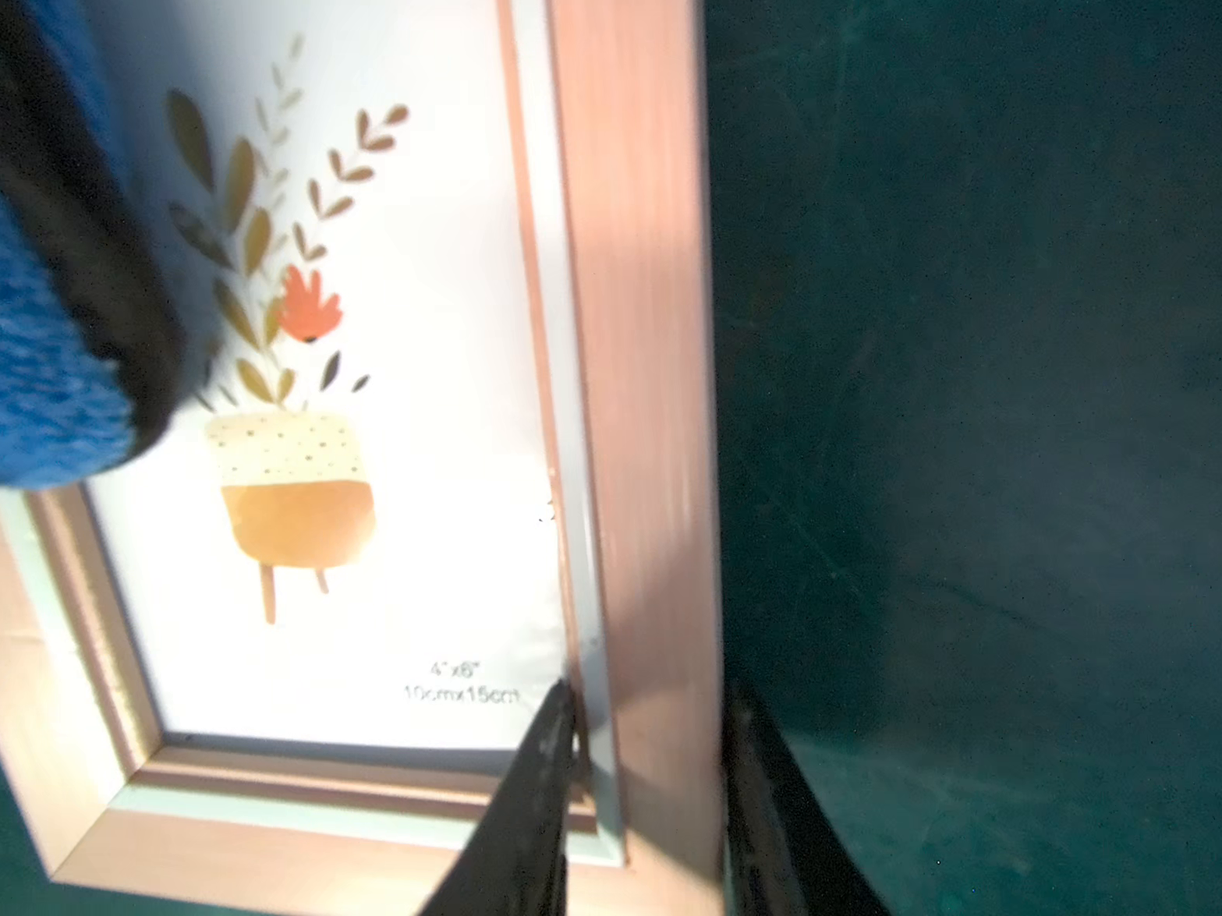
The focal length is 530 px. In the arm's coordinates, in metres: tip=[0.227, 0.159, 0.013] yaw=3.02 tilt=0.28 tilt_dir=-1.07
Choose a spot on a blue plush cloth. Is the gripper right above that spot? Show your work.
Blue plush cloth: pixel (8, 407)
Spot straight below the gripper: (632, 743)
Offset right in the image: about -0.080 m
Offset up in the image: about 0.060 m
Image right, in the arm's axes = (cos(yaw), sin(yaw)) = (cos(3.02), sin(3.02)) = (-0.993, 0.121)
Image up, in the arm's axes = (-sin(yaw), cos(yaw)) = (-0.121, -0.993)
Move = offset right * image right + offset up * image up = -0.080 * (-0.993, 0.121) + 0.060 * (-0.121, -0.993) = (0.072, -0.069) m
New position = tip + move = (0.227, 0.159) + (0.072, -0.069) = (0.299, 0.090) m
Distance to move = sqrt(0.072^2 + (-0.069)^2) = 0.100 m
Lined up (within 0.02 m)? 0.100 >= 0.02, so no
